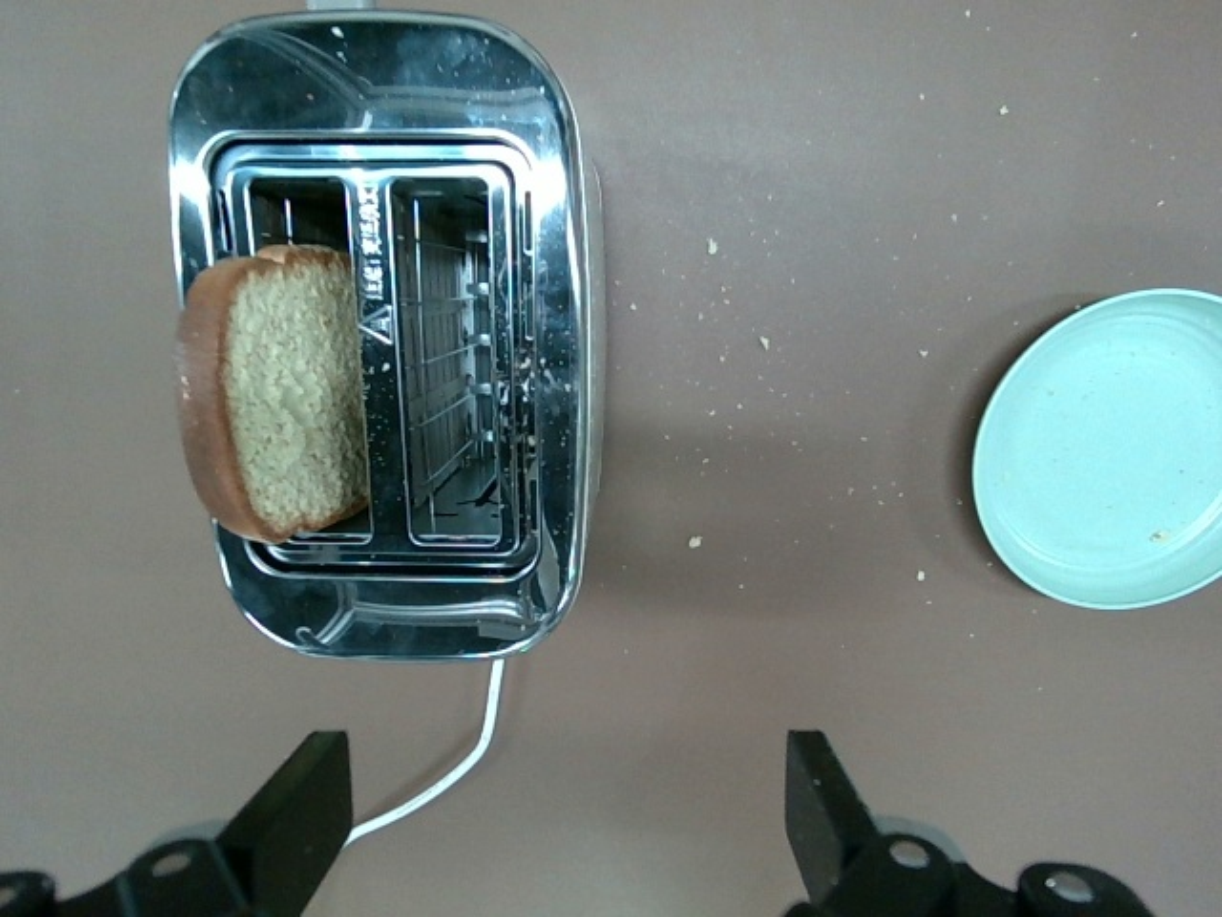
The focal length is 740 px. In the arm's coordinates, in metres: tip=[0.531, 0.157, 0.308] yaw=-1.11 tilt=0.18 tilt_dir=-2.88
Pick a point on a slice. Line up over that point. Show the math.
Slice: at (270, 342)
Where the gripper would land: (617, 436)
Error right in the image: about -0.110 m
Error up in the image: about 0.080 m
Image right, in the arm's axes = (cos(yaw), sin(yaw)) = (cos(-1.11), sin(-1.11)) = (0.445, -0.896)
Image up, in the arm's axes = (-sin(yaw), cos(yaw)) = (0.896, 0.445)
Move = error right * image right + error up * image up = -0.110 * (0.445, -0.896) + 0.080 * (0.896, 0.445) = (0.023, 0.134) m
Target = tip + move = (0.531, 0.157) + (0.023, 0.134) = (0.554, 0.291) m
Length of the move = sqrt(0.023^2 + 0.134^2) = 0.136 m
Lined up already (within 0.02 m)? 0.136 >= 0.02, so no
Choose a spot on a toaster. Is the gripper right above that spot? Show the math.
Toaster: at (409, 142)
Where the gripper would land: (617, 436)
Error right in the image: about -0.063 m
Error up in the image: about 0.147 m
Image right, in the arm's axes = (cos(yaw), sin(yaw)) = (cos(-1.11), sin(-1.11)) = (0.445, -0.896)
Image up, in the arm's axes = (-sin(yaw), cos(yaw)) = (0.896, 0.445)
Move = error right * image right + error up * image up = -0.063 * (0.445, -0.896) + 0.147 * (0.896, 0.445) = (0.104, 0.122) m
Target = tip + move = (0.531, 0.157) + (0.104, 0.122) = (0.635, 0.279) m
Length of the move = sqrt(0.104^2 + 0.122^2) = 0.160 m
Lined up (within 0.02 m)? 0.160 >= 0.02, so no
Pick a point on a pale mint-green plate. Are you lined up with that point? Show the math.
Pale mint-green plate: at (1096, 469)
Where the gripper would land: (617, 436)
Error right in the image: about 0.303 m
Error up in the image: about -0.024 m
Image right, in the arm's axes = (cos(yaw), sin(yaw)) = (cos(-1.11), sin(-1.11)) = (0.445, -0.896)
Image up, in the arm's axes = (-sin(yaw), cos(yaw)) = (0.896, 0.445)
Move = error right * image right + error up * image up = 0.303 * (0.445, -0.896) + (-0.024) * (0.896, 0.445) = (0.113, -0.282) m
Target = tip + move = (0.531, 0.157) + (0.113, -0.282) = (0.644, -0.125) m
Length of the move = sqrt(0.113^2 + (-0.282)^2) = 0.304 m
Lined up (within 0.02 m)? 0.304 >= 0.02, so no
